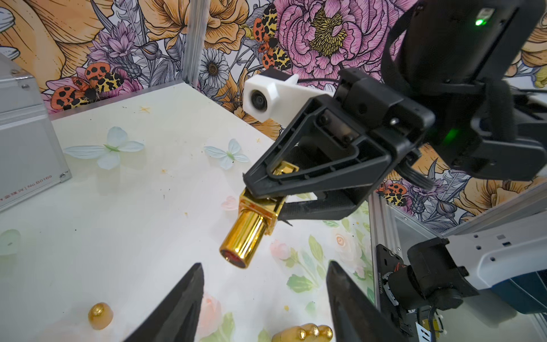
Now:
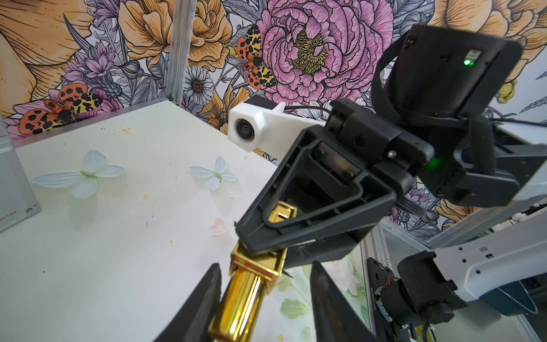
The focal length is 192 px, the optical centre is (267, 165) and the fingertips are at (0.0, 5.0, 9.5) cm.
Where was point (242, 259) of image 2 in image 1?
[248, 201]
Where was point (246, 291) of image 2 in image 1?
[250, 224]
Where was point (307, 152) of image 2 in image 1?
[312, 119]
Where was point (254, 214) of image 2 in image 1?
[260, 168]
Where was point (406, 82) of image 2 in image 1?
[416, 50]
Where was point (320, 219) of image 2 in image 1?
[317, 175]
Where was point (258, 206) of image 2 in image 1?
[263, 162]
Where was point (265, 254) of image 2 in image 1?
[267, 200]
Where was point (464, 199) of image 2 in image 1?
[482, 169]
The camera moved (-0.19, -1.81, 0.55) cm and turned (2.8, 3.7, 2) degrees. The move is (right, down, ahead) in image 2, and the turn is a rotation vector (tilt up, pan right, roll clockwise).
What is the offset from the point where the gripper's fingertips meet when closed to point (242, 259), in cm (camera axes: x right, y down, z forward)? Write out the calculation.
Same point in image 1: (248, 201)
Lens distortion: small
With the camera's turn undone = (248, 201) rotated by (-2.8, -3.7, -2) degrees = (237, 212)
Disparity in y = 212 - 259 = -47 px
Pixels from centre = 212 - 165 = 47 px
Depth = (focal length × move down - pixels from centre × move ahead) / disparity = (192 × (-1.81) - 47 × 0.55) / (-47) = (-347.52 - 25.85) / (-47) = -373.37 / (-47) = 7.9 cm
Right of the camera ≈ -1.0 cm
Down from the camera ≈ 3.6 cm
Offset = (right, down, depth) - fingertips = (-1.0, 3.6, 7.9) - (0.0, 5.0, 9.5) = (-1.0, -1.4, -1.6) cm
Would the fingertips close on that exact spot? no
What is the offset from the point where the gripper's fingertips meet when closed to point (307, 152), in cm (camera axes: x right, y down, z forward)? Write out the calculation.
Same point in image 1: (312, 119)
Lens distortion: small, but non-square pixels can throw off triangulation
Depth ≈ 12.3 cm
Right of the camera = (x - centre x) × depth / focal length = (307 - 267) × 12.3 / 192 = 2.6 cm
Down from the camera = (y - centre y) × depth / focal length = (152 - 165) × 12.3 / 192 = -0.8 cm
Offset = (right, down, depth) - fingertips = (2.6, -0.8, 12.3) - (0.0, 5.0, 9.5) = (2.6, -5.8, 2.8) cm
Would the fingertips close on that exact spot? no
